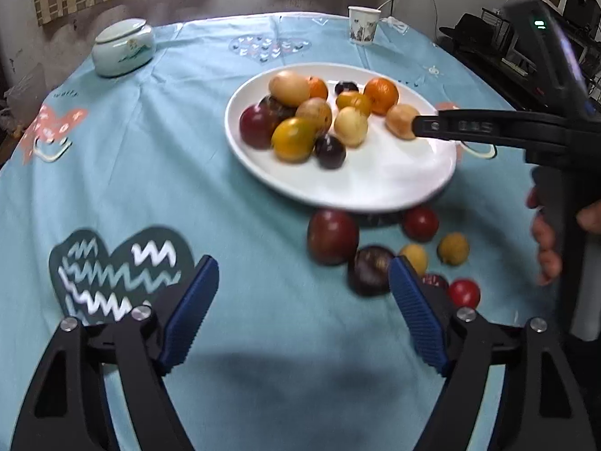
Q1. Imagine looking back at the camera from the far side of the scene. Would the pale lidded jar be on your left or right compared to the dark red plum?
(A) left (B) right
A1. B

Q2. If the dark red plum slid into the pale lidded jar, which way would the pale lidded jar get knocked from the camera's view, left or right?
(A) right (B) left
A2. B

Q3. Would the yellow-green fruit near 294,138 slide through a gap that the pale lidded jar only barely fits through?
(A) yes (B) no
A3. A

Q4. Is it a mistake to think the pale lidded jar is smaller in real life than the yellow-green fruit near 294,138?
(A) no (B) yes
A4. B

